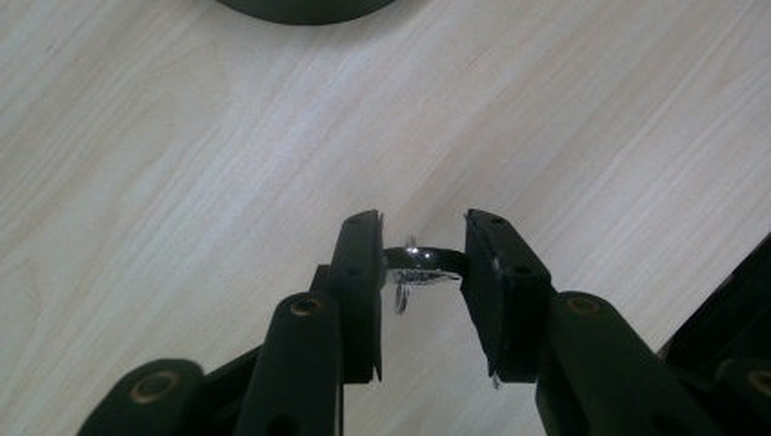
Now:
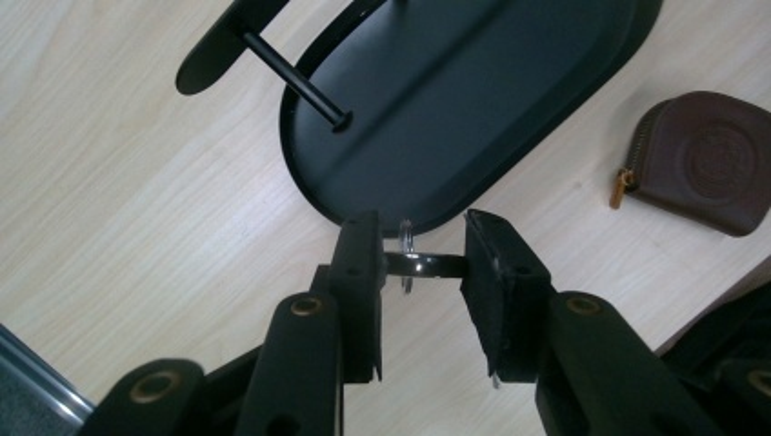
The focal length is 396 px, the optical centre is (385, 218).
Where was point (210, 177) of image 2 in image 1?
out of view
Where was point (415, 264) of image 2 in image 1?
moved
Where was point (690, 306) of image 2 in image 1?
out of view
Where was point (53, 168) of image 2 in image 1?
out of view
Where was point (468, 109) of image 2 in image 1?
out of view
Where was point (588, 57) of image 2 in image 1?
out of view
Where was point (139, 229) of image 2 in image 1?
out of view
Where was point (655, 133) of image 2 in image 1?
out of view
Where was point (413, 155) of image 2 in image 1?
out of view
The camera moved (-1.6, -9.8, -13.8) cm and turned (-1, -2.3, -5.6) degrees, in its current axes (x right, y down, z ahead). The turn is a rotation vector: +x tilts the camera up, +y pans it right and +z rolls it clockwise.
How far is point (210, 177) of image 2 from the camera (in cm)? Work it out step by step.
Match in image 1: out of view, so can't triangulate
Depth: about 30.0 cm
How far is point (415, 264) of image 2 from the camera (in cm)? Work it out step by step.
Match in image 1: it moved, so can't triangulate
Depth: about 10.4 cm
